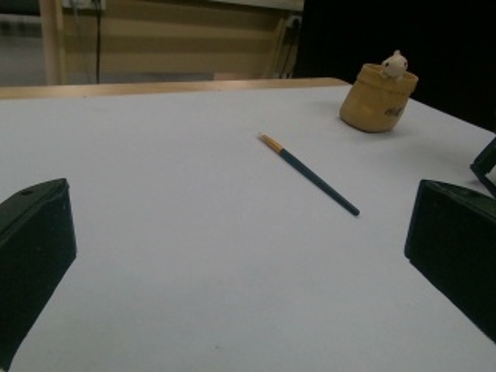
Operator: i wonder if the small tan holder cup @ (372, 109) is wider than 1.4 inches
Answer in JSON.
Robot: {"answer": true}
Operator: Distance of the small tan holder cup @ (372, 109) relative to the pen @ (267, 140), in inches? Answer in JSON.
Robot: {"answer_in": 6.9}
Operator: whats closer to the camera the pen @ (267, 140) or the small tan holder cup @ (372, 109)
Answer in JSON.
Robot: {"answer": "pen"}
